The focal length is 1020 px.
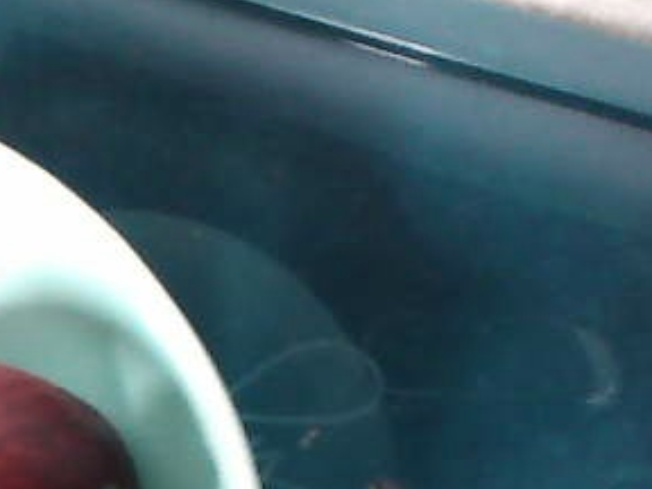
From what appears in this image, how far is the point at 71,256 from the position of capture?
0.126m

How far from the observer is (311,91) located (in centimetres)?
16.1

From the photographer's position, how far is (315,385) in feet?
0.514

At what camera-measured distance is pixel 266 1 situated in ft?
0.532

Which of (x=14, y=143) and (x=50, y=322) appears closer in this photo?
(x=50, y=322)

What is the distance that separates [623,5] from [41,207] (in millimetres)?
95

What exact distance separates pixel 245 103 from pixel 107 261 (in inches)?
2.37

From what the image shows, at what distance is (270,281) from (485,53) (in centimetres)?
4.7

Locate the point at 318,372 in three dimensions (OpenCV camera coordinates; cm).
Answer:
(-0.1, 2.0, 15.7)

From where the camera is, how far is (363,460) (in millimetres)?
155

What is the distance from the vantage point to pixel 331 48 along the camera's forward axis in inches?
6.37

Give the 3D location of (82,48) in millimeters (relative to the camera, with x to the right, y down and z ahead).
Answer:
(-40, -33, 168)

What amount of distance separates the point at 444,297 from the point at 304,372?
2.4 centimetres

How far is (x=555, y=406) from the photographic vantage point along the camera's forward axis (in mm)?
152

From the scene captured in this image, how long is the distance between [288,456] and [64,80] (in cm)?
7.2

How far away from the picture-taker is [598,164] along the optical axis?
6.07 inches

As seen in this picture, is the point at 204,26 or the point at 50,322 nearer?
the point at 50,322

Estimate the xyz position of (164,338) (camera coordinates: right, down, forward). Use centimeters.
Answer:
(-1.7, 1.0, 10.6)

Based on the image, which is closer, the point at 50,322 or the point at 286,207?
the point at 50,322

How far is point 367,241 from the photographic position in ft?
0.518

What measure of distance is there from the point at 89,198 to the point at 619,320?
0.084m
